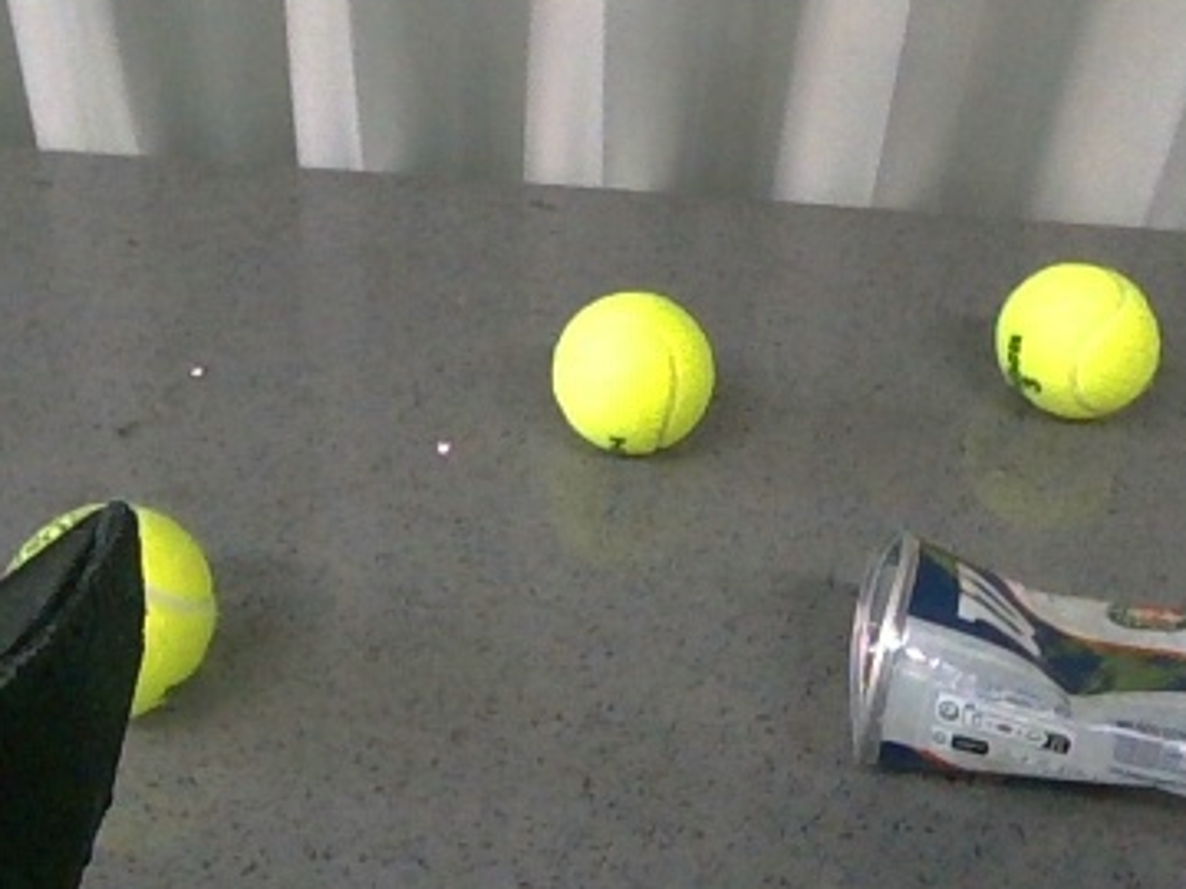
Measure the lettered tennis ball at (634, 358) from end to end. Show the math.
Actual size ≈ 6.6 cm
Edges: (634, 291), (634, 452)
Size in pixels = 452 - 291 = 161 px
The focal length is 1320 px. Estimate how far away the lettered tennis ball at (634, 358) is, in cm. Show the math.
Depth = focal length · actual size / size in pixels = 1320 · 6.6 / 161 = 54.1 cm
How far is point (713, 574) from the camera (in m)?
0.502
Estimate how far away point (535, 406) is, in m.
0.586
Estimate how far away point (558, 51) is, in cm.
72.5
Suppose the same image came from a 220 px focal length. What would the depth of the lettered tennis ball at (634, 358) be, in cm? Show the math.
Depth = focal length · actual size / size in pixels = 220 · 6.6 / 161 = 9.0 cm
